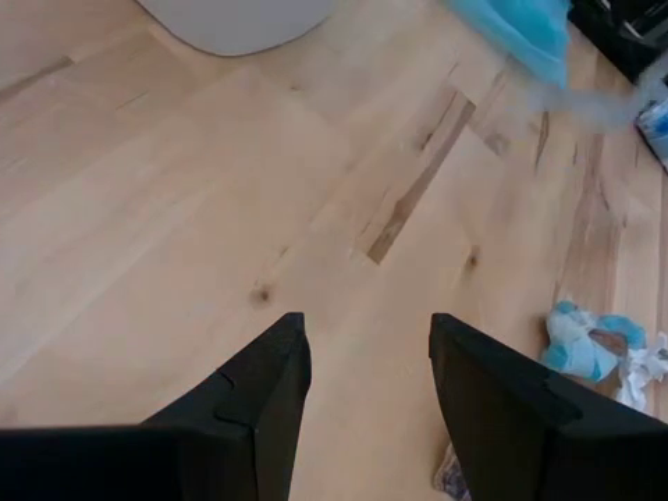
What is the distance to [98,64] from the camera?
211mm

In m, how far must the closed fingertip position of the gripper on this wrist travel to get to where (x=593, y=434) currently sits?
0.061

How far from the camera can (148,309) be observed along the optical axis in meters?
0.176

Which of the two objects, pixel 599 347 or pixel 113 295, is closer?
pixel 113 295

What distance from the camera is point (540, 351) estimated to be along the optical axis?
281mm

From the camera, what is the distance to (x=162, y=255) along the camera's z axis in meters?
0.188

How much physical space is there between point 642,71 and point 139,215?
640mm

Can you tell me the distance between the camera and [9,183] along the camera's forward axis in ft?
0.559

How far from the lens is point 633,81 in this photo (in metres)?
0.578

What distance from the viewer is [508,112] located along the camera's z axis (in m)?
0.388

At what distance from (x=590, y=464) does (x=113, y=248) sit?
0.176 meters

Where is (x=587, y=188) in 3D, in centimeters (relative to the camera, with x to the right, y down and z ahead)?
(22.7, -5.5, 40.2)

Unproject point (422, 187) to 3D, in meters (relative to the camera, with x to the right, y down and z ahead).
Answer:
(0.056, -0.040, 0.289)

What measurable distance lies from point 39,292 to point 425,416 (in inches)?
6.86

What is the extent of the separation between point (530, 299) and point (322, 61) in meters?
0.207

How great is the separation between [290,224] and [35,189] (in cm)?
10.9

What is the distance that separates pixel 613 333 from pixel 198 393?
0.276 m

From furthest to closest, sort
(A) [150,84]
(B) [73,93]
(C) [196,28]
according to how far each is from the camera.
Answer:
(C) [196,28] > (A) [150,84] > (B) [73,93]

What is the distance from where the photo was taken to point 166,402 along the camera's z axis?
0.166 meters

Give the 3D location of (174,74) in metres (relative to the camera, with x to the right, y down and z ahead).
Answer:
(-0.082, -0.090, 0.231)

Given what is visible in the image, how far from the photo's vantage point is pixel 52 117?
0.621 feet

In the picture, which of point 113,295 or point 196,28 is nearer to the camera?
point 113,295

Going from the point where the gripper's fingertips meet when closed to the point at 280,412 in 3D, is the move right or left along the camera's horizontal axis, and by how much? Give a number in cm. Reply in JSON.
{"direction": "left", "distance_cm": 1.8}

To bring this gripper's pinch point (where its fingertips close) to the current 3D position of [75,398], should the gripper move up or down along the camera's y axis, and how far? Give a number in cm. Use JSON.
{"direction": "down", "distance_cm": 3.1}

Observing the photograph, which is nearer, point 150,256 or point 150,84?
point 150,256

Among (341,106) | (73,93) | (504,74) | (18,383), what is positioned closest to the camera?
(18,383)

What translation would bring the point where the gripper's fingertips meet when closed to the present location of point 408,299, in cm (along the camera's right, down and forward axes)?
(3.1, 0.7, 13.6)
